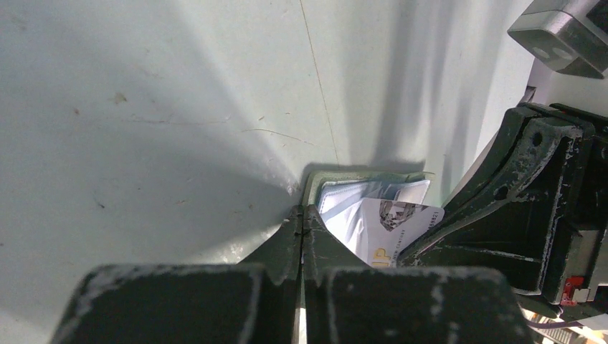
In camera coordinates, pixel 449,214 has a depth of 19 cm.
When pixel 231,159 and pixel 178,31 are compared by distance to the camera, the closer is pixel 178,31.
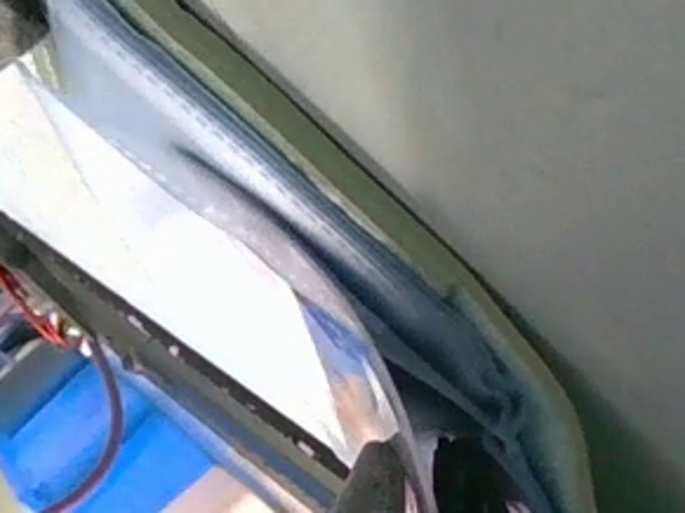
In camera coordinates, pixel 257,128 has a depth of 10 cm.
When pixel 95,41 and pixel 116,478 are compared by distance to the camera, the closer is pixel 95,41.
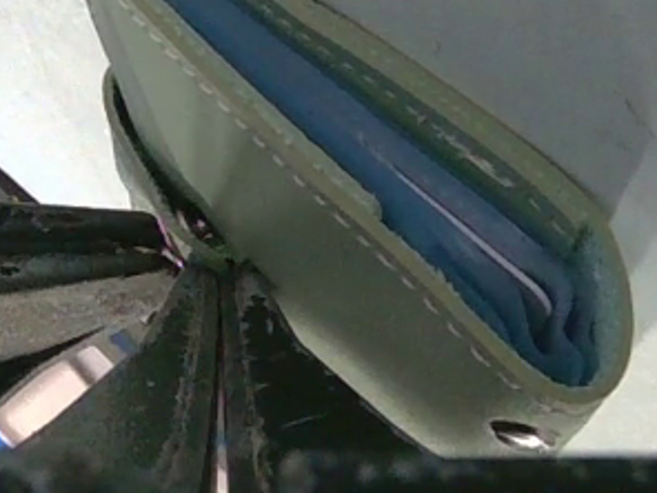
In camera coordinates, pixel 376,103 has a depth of 10 cm.
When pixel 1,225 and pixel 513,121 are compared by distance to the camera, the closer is pixel 513,121.
